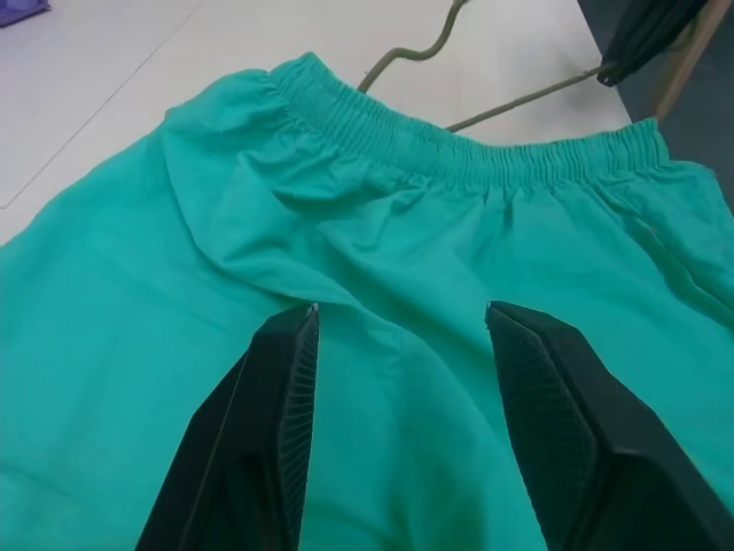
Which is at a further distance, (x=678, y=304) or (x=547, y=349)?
(x=678, y=304)

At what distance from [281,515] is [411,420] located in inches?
3.70

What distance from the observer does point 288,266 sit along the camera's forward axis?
7.35 inches

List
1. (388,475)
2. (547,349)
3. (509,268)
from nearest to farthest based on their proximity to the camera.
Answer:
(547,349)
(388,475)
(509,268)

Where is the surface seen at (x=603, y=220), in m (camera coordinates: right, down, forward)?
(0.116, -0.028, 0.219)

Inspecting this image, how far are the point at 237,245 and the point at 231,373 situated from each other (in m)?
0.127

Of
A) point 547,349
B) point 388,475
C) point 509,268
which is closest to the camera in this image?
point 547,349

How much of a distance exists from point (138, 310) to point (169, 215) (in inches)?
1.89

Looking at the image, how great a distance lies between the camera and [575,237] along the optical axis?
212 mm

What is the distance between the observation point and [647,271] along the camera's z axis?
0.206 m

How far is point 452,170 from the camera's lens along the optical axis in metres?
0.232

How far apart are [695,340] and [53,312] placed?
26.5 cm

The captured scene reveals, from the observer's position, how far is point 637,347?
0.602ft

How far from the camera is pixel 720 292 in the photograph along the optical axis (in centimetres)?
18.9

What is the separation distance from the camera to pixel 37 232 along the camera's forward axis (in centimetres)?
19.4

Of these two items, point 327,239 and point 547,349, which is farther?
point 327,239

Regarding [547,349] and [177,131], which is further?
[177,131]

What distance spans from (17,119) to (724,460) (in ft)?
1.353

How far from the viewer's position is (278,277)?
186 mm

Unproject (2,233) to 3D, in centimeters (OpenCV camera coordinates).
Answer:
(-17.9, -2.2, 22.0)

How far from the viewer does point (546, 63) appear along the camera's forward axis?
0.361 meters

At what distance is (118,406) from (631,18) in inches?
13.67

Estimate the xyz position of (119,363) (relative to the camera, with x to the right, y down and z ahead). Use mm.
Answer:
(-95, 33, 172)
